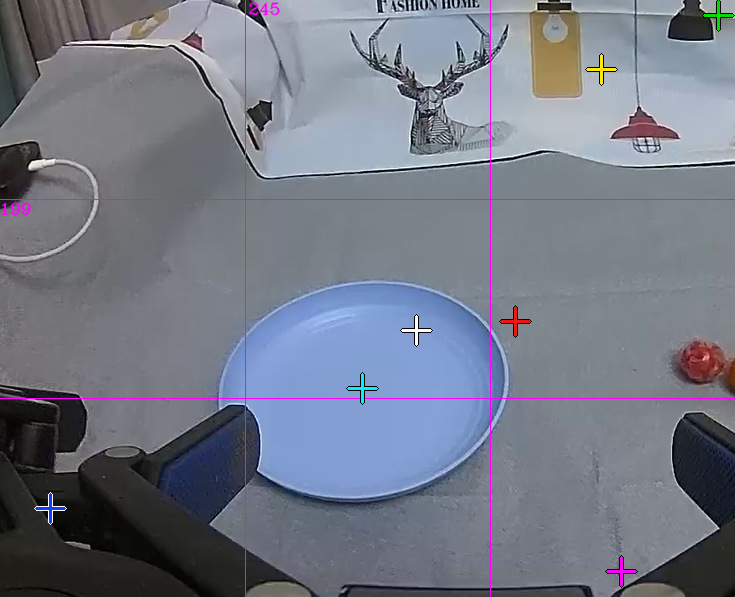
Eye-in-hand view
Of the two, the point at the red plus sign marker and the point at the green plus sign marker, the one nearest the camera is the point at the red plus sign marker.
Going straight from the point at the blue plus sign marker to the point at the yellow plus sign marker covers seventy-five centimetres.
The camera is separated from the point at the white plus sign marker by forty-eight centimetres.
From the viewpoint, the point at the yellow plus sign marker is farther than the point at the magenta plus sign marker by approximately thirty-eight centimetres.
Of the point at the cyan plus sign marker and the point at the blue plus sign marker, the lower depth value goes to the point at the blue plus sign marker.
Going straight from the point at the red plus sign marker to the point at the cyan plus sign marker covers thirteen centimetres.
